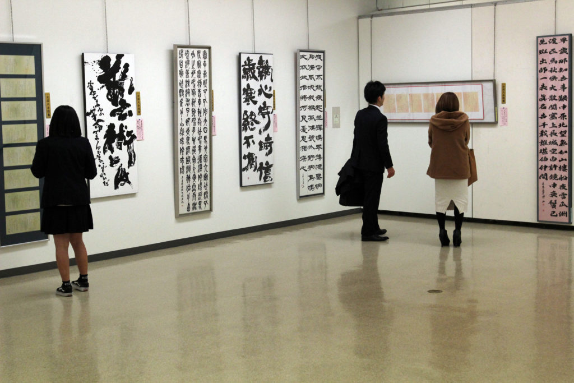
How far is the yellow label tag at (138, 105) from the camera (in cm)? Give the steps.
Opposite edges: (138, 91), (139, 115)
True size ≈ 26.5 cm
Size in pixels = √((139 - 138)² + (115 - 91)²) = 24 px
Focal length ≈ 670 px
Distance = focal length · true size / size in pixels = 670 · 26.5 / 24 = 739.8 cm
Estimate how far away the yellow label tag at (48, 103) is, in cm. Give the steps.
Opposite edges: (47, 92), (48, 118)
True size ≈ 25.6 cm
Size in pixels = √((48 - 47)² + (118 - 92)²) = 26 px
Distance = focal length · true size / size in pixels = 670 · 25.6 / 26 = 659.7 cm
